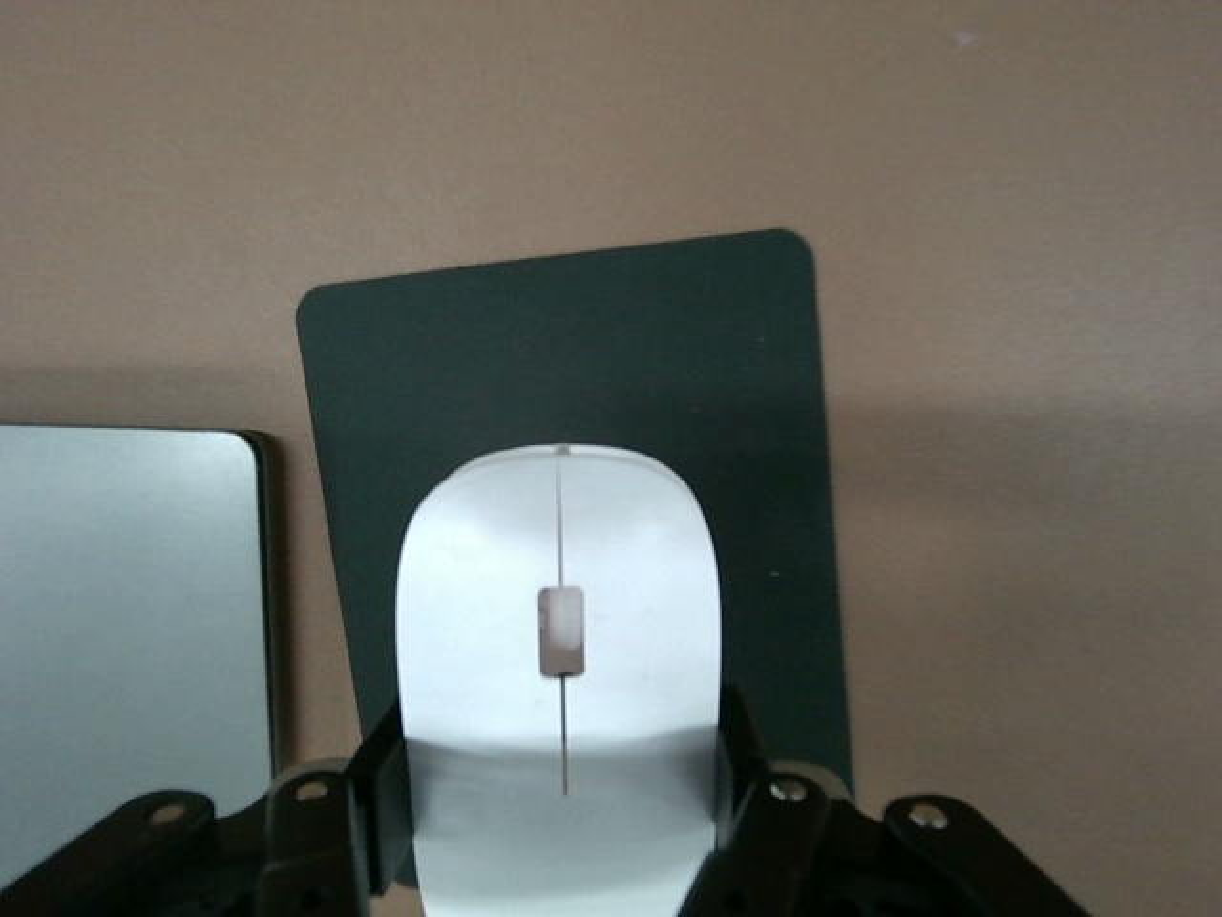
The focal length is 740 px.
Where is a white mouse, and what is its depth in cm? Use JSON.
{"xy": [558, 564], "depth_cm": 12.0}
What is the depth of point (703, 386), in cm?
23.5
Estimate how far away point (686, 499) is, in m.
0.12
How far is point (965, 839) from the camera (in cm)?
10.2
